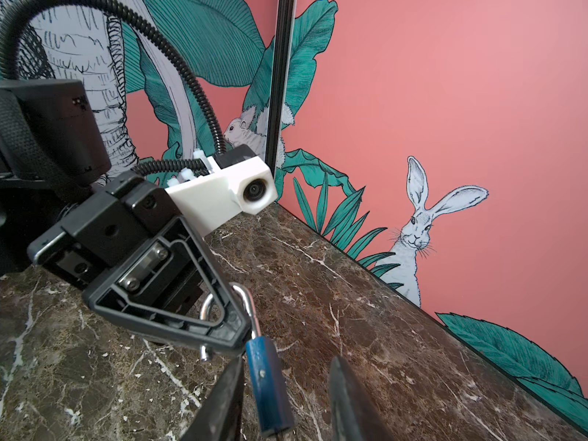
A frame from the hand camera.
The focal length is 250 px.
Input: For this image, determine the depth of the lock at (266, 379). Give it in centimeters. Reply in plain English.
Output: The lock at (266, 379) appears at a camera distance of 10.5 cm.
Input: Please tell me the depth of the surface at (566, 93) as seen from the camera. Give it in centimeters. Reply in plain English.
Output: In camera coordinates, the surface at (566, 93) has a depth of 40.0 cm.
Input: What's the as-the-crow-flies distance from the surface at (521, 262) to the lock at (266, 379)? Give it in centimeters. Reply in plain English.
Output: Going straight from the surface at (521, 262) to the lock at (266, 379) covers 56.7 cm.
